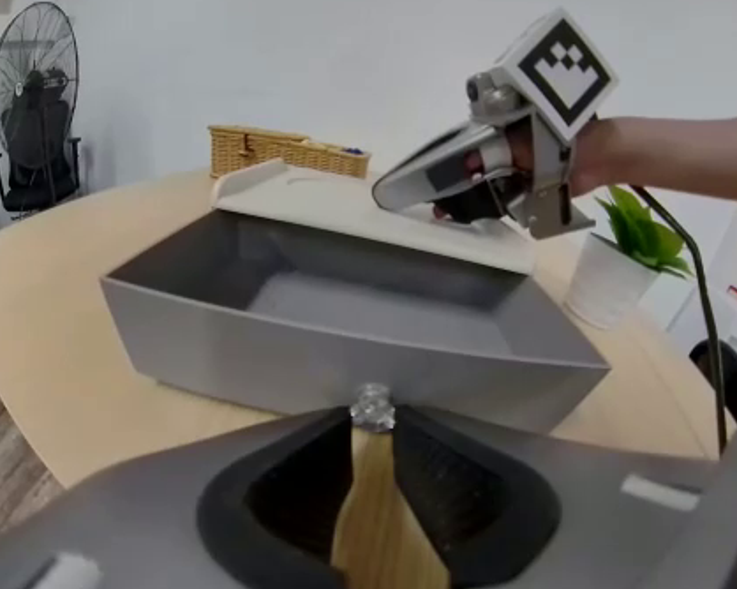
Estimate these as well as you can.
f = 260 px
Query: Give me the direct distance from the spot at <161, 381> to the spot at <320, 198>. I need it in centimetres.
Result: 16.8 centimetres.
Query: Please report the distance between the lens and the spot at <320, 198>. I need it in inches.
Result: 8.0 inches.
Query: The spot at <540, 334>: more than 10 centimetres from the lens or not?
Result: Yes.
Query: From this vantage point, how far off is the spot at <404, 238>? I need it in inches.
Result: 6.8 inches.
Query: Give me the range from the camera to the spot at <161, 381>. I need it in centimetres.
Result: 12.1 centimetres.
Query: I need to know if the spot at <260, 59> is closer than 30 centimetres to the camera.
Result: No.
